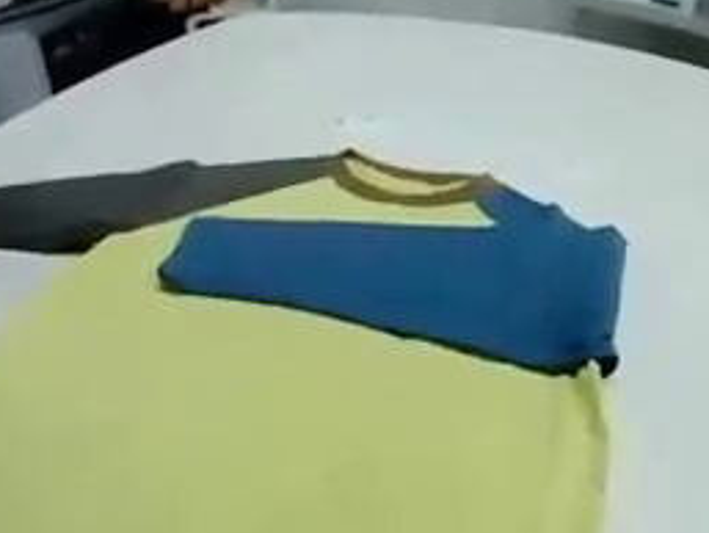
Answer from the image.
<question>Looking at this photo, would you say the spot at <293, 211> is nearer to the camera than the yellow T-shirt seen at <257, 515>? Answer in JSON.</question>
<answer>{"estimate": false}</answer>
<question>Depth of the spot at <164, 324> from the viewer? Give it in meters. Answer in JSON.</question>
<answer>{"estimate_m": 0.327}</answer>
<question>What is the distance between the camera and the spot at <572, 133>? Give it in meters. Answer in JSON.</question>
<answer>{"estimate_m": 0.573}</answer>
